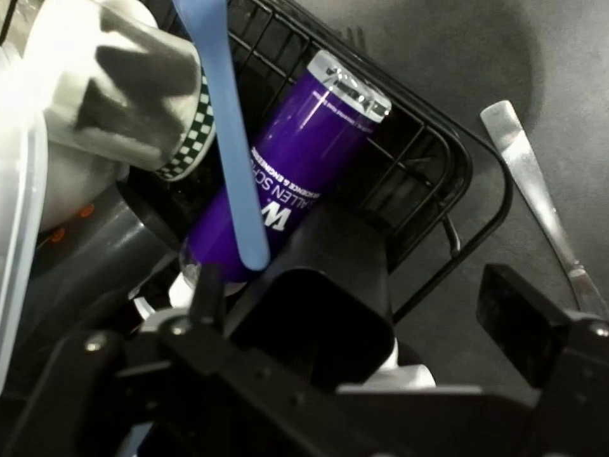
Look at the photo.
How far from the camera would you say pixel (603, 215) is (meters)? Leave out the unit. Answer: 0.297
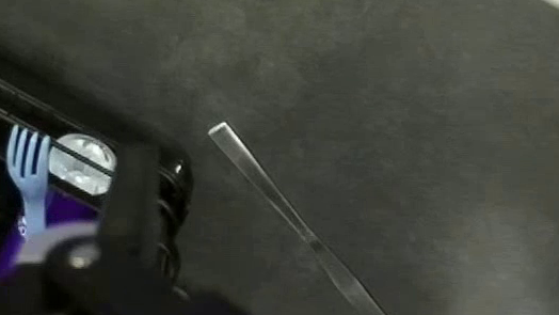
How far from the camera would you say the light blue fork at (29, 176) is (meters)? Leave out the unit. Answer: 0.501
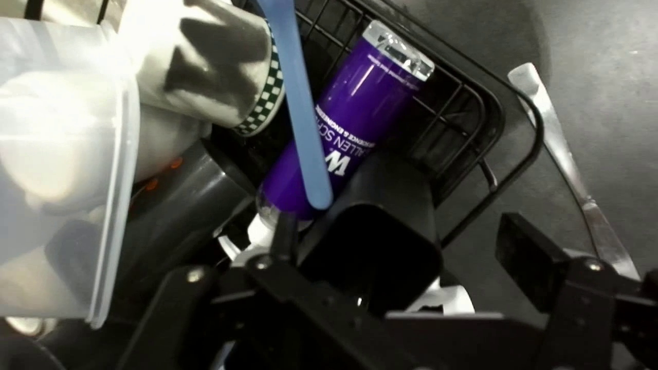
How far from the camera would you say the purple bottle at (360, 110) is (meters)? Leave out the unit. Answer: 0.227
